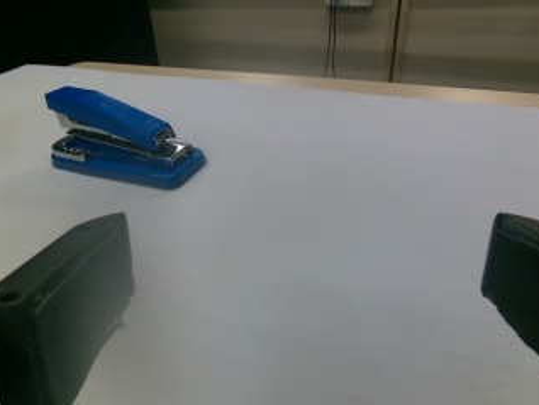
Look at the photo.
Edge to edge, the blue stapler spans 0.058 metres.
